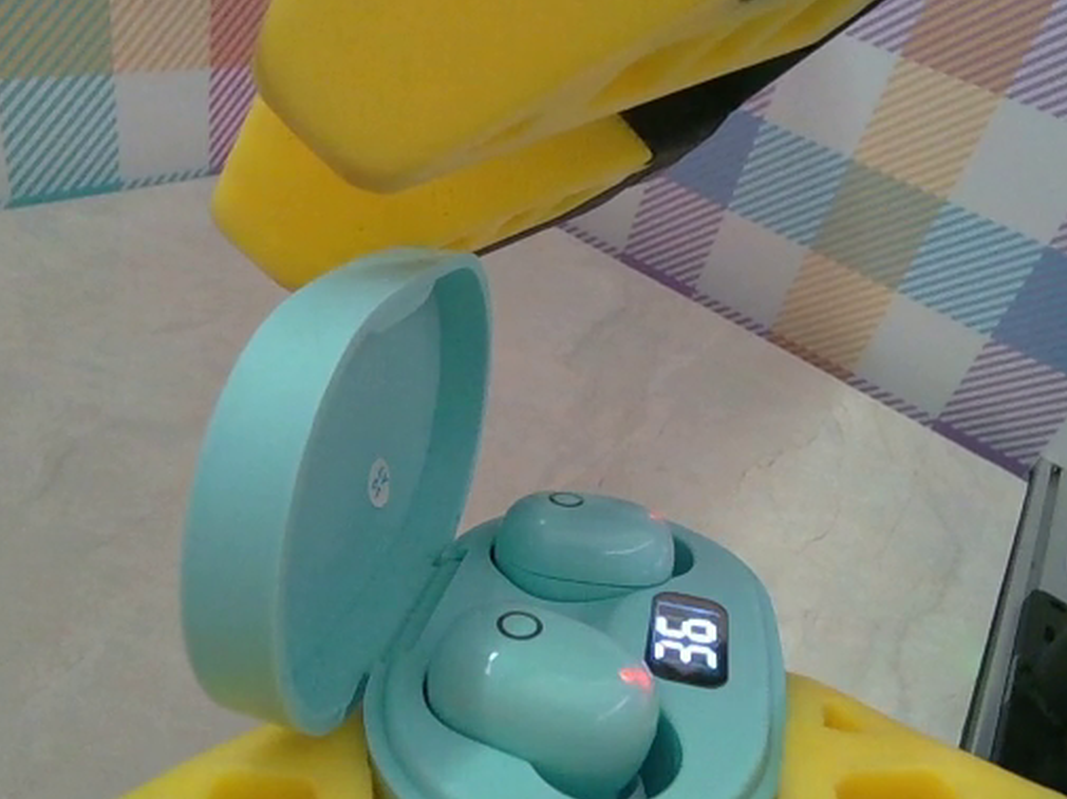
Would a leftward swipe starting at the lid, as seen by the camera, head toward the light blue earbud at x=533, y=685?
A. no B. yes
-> A
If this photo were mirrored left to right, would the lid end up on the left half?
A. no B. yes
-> A
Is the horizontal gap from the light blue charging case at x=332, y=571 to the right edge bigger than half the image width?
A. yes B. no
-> A
